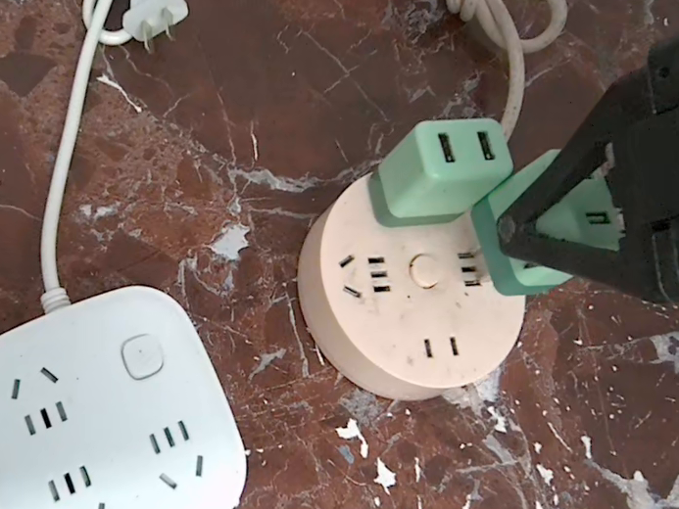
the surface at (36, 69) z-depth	309 millimeters
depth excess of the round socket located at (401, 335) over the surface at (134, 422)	61 millimeters
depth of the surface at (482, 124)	301 millimeters
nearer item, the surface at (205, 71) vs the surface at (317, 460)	the surface at (317, 460)
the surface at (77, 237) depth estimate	289 millimeters
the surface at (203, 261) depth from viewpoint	311 millimeters
